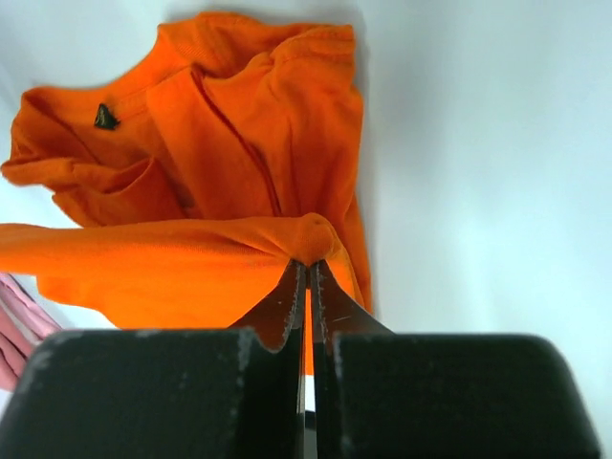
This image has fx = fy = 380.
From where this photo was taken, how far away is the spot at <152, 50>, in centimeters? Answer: It's roughly 21.3cm from the lens.
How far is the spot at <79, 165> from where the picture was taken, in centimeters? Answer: Depth: 24.6cm.
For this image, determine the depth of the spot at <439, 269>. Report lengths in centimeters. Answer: 22.7cm.
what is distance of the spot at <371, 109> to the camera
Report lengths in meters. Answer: 0.188m from the camera.
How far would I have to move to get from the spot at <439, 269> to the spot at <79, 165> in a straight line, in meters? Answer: I get 0.255m.
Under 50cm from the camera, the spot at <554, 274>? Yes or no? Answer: Yes
